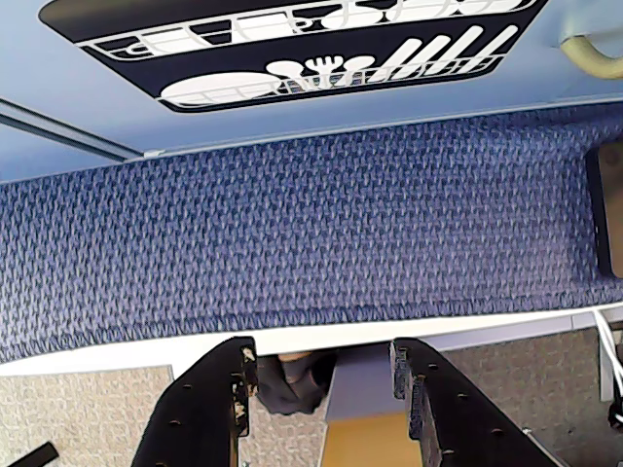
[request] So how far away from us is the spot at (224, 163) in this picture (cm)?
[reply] 31.5 centimetres.
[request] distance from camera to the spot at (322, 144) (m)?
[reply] 0.314 metres.
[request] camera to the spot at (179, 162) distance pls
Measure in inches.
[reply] 12.4 inches.
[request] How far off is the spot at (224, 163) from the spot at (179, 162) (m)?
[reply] 0.022 metres.
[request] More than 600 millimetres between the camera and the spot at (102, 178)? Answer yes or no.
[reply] No.
